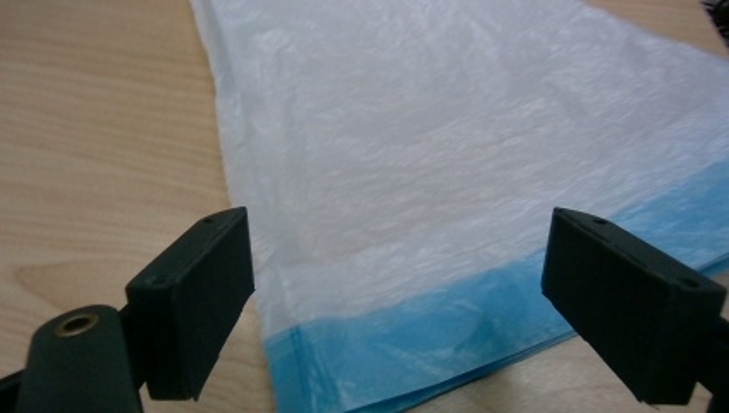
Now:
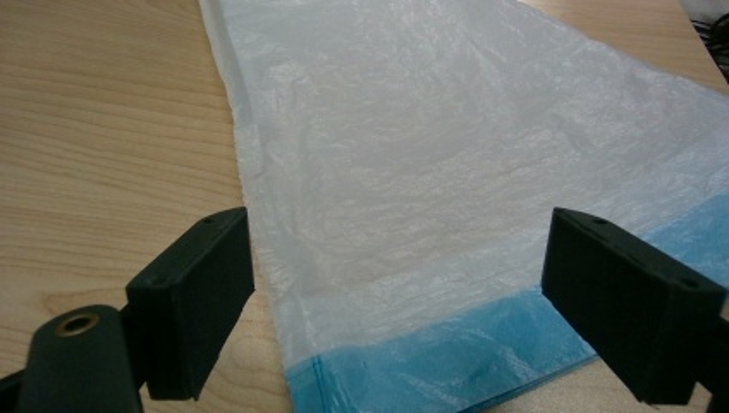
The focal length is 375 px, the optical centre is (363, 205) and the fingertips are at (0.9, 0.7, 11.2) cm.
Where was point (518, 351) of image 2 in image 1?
[505, 322]
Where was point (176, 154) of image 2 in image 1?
[156, 124]
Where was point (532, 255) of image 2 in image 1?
[522, 226]
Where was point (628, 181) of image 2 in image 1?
[624, 150]
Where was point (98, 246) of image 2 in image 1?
[74, 219]
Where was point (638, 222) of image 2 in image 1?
[633, 191]
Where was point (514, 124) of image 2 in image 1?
[508, 93]
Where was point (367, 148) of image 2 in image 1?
[354, 118]
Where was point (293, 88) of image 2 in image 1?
[279, 57]
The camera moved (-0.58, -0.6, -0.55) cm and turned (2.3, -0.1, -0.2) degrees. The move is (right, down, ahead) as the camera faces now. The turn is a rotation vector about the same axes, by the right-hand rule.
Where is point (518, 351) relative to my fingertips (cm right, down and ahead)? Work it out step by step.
In image 1: (505, 322)
Lens distortion: small
With the camera's turn undone = (505, 322) rotated by (-2.3, 0.1, 0.2) degrees = (507, 339)
Disparity in y = 339 - 351 = -12 px
Pixels from centre = 339 - 205 = 134 px
Depth = (focal length * move down - pixels from centre * move ahead) / disparity = (375 * (-0.6) - 134 * (-0.55)) / (-12) = (-225 - (-73.7)) / (-12) = -151.3 / (-12) = 12.6 cm
Right of the camera = (x - centre x) * depth / focal length = (518 - 363) * 12.6 / 375 = 5.2 cm
Down from the camera = (y - centre y) * depth / focal length = (351 - 205) * 12.6 / 375 = 4.9 cm
From the fingertips = (right, down, depth) - fingertips = (5.2, 4.9, 12.6) - (0.9, 0.7, 11.2) = (4.3, 4.2, 1.4) cm
Is that point where the fingertips would close? no
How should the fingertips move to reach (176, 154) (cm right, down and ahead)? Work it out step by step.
In image 1: (156, 124)
Lens distortion: small
With the camera's turn undone = (156, 124) rotated by (-2.3, 0.1, 0.2) degrees = (159, 139)
Disparity in x = 159 - 176 = -17 px
Pixels from centre = 159 - 363 = -204 px
Depth = (focal length * move right - pixels from centre * move ahead) / disparity = (375 * (-0.58) - (-204) * (-0.55)) / (-17) = (-217.5 - 112.2) / (-17) = -329.7 / (-17) = 19.4 cm
Right of the camera = (x - centre x) * depth / focal length = (176 - 363) * 19.4 / 375 = -9.7 cm
Down from the camera = (y - centre y) * depth / focal length = (154 - 205) * 19.4 / 375 = -2.6 cm
From the fingertips = (right, down, depth) - fingertips = (-9.7, -2.6, 19.4) - (0.9, 0.7, 11.2) = (-10.6, -3.3, 8.2) cm
Is that point where the fingertips would close? no
